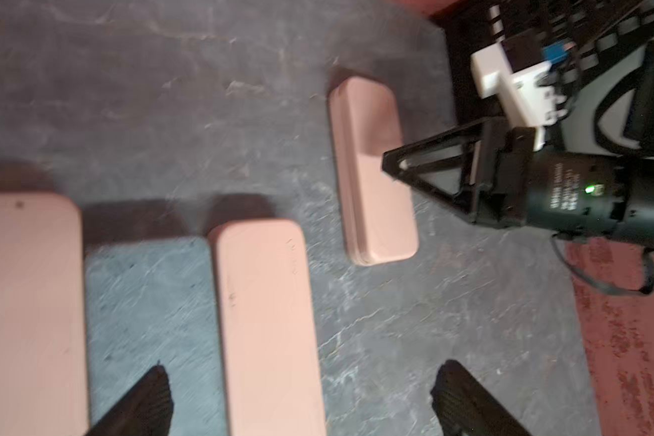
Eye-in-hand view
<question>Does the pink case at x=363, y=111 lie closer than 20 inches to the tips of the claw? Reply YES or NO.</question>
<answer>YES</answer>
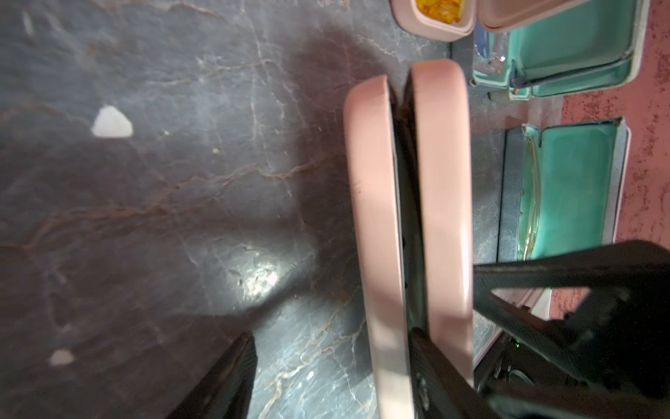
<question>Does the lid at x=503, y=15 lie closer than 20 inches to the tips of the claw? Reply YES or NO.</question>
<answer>YES</answer>
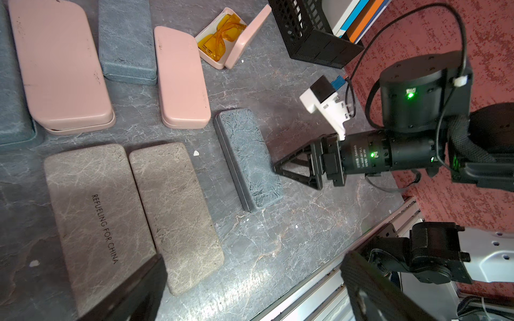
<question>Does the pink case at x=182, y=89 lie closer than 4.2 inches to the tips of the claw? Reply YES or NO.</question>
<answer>NO</answer>
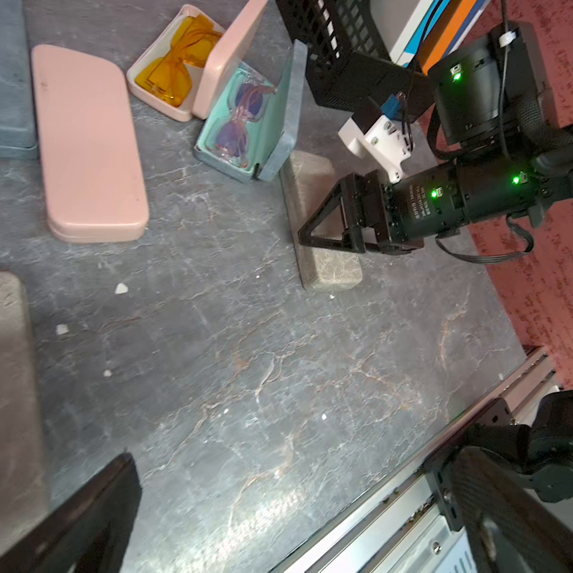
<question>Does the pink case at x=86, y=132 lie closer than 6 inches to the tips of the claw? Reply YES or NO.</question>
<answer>NO</answer>
